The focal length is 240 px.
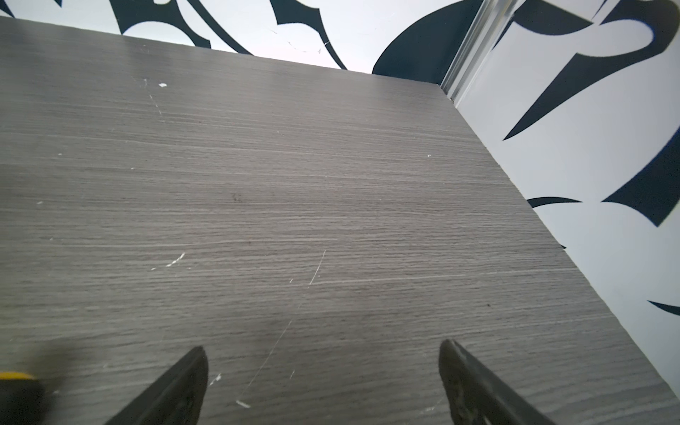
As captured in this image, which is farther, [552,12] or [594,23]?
[552,12]

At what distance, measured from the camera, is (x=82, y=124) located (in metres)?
0.216

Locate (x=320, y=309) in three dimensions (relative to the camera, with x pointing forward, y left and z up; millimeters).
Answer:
(163, 8, -63)

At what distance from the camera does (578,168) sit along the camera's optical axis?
0.914 feet

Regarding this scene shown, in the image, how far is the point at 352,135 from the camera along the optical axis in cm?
29.6

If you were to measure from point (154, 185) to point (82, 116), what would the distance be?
11.7 centimetres

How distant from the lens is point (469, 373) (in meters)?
0.075

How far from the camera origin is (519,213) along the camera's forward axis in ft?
0.913

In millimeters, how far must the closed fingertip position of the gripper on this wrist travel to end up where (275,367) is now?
70

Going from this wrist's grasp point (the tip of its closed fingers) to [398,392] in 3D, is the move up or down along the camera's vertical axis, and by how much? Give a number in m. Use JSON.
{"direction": "down", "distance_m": 0.056}

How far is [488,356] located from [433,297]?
0.051 metres

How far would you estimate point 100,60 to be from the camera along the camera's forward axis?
11.59 inches

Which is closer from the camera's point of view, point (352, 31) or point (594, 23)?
point (594, 23)

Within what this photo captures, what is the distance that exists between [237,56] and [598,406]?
20.94 inches

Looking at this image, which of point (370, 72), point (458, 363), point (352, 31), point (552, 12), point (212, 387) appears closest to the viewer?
point (458, 363)

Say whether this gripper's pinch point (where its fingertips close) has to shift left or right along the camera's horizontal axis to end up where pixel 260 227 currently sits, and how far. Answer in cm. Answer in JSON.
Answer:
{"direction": "left", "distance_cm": 5.6}

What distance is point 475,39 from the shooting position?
396mm

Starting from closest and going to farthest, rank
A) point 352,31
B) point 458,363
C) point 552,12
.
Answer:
point 458,363
point 552,12
point 352,31

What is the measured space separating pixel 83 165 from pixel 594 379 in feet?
1.397

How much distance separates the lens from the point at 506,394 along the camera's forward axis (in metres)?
0.064

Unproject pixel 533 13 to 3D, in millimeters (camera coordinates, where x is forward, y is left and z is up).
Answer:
(323, -274, 251)

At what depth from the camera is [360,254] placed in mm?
196

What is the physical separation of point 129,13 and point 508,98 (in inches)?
22.37

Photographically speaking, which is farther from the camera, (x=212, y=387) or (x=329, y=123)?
(x=329, y=123)

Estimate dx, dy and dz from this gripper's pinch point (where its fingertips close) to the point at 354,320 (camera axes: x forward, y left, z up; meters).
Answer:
(0.070, -0.017, -0.020)

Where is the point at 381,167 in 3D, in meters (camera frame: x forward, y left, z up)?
(0.271, -0.057, 0.046)

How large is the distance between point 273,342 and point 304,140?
19.3 centimetres
